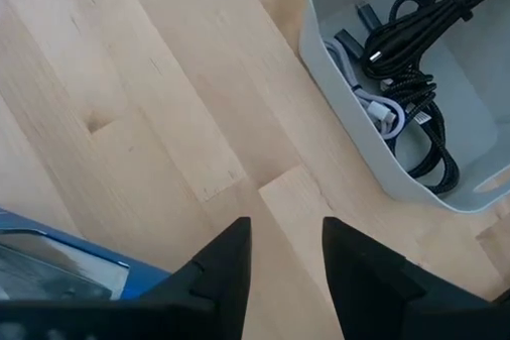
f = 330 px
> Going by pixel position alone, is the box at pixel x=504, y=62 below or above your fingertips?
above
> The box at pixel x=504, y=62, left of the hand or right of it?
right
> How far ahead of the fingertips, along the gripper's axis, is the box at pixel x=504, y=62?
around 0.188 m
